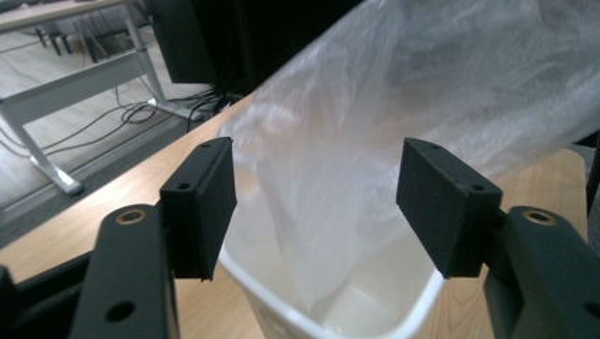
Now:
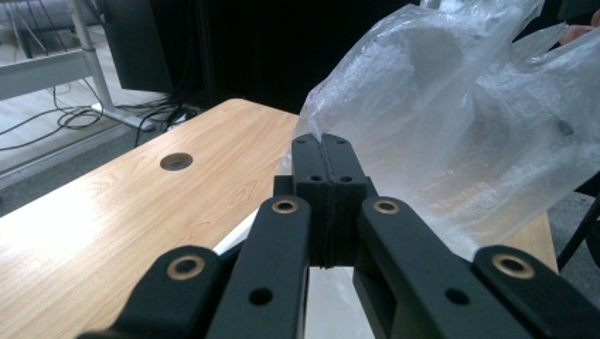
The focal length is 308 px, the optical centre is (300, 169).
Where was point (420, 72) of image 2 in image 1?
[390, 53]
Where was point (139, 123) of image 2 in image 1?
[189, 114]
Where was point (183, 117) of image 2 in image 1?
[227, 106]
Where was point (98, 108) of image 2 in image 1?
[153, 102]
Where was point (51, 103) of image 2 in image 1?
[115, 102]
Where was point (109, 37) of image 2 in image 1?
[158, 36]
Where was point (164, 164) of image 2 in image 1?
hidden
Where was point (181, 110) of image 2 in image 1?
[226, 99]
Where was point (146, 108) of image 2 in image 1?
[194, 99]
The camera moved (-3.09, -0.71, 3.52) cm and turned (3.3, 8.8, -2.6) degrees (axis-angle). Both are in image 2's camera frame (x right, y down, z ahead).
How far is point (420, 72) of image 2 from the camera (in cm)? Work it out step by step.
In image 1: (390, 53)
Lens distortion: small
Without the rotation = (390, 53) rotated by (-3.3, -8.8, 2.6) degrees = (344, 79)
Disparity in x = 344 − 420 = -76 px
Pixels from centre = 344 − 300 = 44 px
Depth = (focal length × move right − pixels from centre × move ahead) ÷ disparity = (308 × (-3.09) − 44 × 3.52) ÷ (-76) = (-951.72 − 154.88) ÷ (-76) = -1106.6 ÷ (-76) = 14.6 cm
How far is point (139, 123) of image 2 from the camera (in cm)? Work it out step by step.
In image 1: (189, 114)
Lens distortion: small
Without the rotation = (189, 114) rotated by (-3.3, -8.8, 2.6) degrees = (136, 123)
Disparity in x = 136 − 139 = -3 px, too small to triangulate
Depth ≈ 174.1 cm
